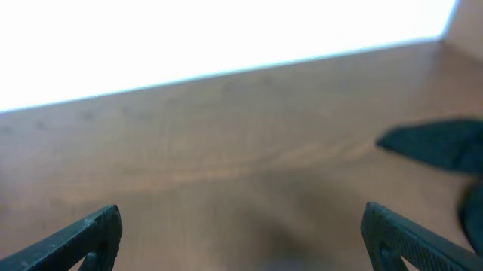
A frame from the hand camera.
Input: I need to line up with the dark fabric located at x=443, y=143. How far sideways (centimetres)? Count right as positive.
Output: 29.2
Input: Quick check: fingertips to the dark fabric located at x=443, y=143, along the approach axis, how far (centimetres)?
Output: 24.2
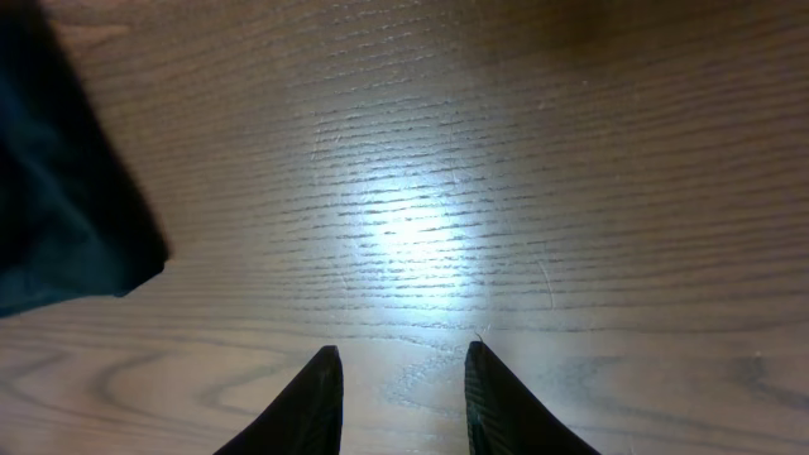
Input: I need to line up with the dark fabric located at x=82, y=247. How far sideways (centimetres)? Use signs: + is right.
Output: -15.9
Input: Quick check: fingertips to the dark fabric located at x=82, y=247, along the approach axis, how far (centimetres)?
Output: 10.7
